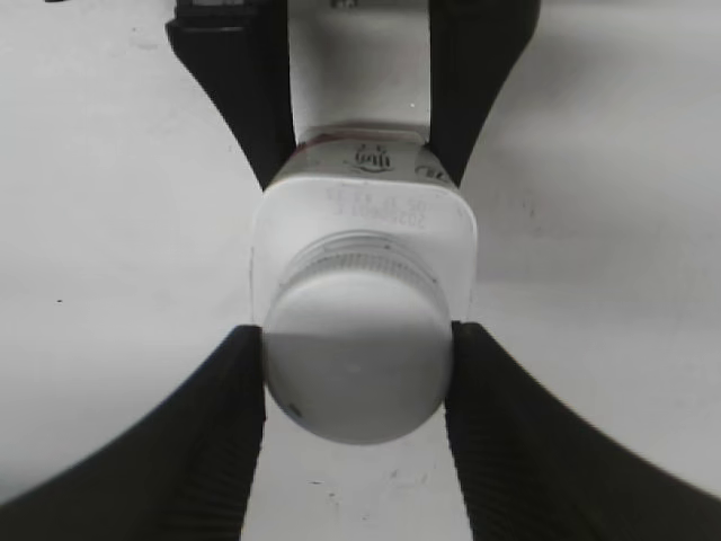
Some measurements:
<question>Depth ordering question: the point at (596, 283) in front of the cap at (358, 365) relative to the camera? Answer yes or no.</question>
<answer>no</answer>
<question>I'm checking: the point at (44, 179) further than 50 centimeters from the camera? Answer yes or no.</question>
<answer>no</answer>
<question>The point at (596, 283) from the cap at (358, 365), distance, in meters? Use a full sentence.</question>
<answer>The vector from the point at (596, 283) to the cap at (358, 365) has a length of 0.16 meters.</answer>
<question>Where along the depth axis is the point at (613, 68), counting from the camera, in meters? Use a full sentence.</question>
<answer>The estimated depth of the point at (613, 68) from the camera is 0.21 meters.</answer>
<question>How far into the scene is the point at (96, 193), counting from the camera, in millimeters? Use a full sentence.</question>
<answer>The point at (96, 193) sits 223 millimeters from the camera.</answer>
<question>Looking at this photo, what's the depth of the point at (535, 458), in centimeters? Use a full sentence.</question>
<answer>Measured from the camera, the point at (535, 458) is 7 centimeters away.</answer>
